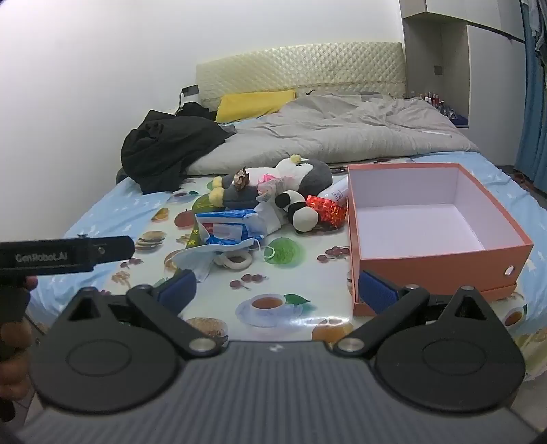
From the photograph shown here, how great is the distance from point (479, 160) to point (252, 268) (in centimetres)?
99.2

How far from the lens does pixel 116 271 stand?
538mm

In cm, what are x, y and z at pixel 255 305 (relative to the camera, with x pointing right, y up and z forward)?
(-3.7, -16.6, 42.3)

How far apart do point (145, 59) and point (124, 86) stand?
44.8 centimetres

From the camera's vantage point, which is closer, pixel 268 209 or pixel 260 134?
pixel 268 209

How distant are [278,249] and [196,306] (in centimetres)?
21.5

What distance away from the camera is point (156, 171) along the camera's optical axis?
36.06 inches

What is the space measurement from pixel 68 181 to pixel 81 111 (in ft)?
1.53

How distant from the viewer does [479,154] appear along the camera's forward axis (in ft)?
2.76

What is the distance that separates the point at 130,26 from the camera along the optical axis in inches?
58.43

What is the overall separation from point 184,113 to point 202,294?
1998 millimetres

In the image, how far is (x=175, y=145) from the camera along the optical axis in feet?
3.10

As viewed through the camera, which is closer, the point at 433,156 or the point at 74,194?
the point at 433,156

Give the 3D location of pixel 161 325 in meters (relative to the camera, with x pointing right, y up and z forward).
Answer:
(-0.033, -0.032, 0.062)

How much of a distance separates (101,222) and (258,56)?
1.82 meters

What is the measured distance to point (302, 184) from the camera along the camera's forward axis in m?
0.63

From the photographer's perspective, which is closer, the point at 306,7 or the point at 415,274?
the point at 415,274

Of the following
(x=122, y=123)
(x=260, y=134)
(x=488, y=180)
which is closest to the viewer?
(x=488, y=180)

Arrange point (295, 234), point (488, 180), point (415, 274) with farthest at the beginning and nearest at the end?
point (488, 180) > point (295, 234) > point (415, 274)

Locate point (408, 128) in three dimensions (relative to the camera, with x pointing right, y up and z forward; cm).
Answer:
(63.2, 40.1, 106.1)

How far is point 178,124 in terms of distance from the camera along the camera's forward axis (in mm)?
1036

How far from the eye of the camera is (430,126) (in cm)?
106.8

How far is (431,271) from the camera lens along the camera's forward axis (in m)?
0.29
